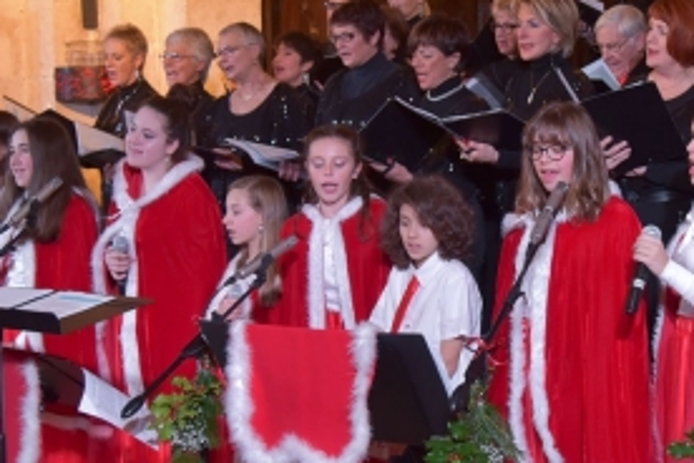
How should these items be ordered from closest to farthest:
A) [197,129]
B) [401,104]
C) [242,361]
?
[242,361]
[401,104]
[197,129]

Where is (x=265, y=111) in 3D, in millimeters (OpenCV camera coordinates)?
(-327, -481, 6210)

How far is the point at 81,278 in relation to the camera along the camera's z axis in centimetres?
573

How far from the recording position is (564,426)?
13.9 ft

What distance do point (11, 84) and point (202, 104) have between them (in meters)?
2.56

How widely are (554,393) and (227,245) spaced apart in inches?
75.5

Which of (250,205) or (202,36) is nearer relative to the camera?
(250,205)

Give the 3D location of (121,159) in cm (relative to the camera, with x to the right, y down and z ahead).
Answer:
(-84, -27, 586)

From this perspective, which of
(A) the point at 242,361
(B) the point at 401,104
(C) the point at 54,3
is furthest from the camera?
(C) the point at 54,3

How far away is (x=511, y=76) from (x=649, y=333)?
1381 mm

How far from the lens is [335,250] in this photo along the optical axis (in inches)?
197

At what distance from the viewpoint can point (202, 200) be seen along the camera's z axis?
5.48m

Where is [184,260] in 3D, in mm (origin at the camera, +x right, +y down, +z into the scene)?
(-562, 100, 5417)

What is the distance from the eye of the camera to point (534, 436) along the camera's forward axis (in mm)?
4333

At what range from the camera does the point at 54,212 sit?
567cm

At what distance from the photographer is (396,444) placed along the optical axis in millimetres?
4333

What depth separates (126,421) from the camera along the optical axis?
5077 mm

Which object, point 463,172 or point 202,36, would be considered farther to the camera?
point 202,36

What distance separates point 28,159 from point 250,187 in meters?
1.04

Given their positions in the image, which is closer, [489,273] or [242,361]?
[242,361]

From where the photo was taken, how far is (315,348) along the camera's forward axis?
3.95 metres

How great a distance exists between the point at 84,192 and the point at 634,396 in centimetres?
248

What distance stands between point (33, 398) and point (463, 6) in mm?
6640
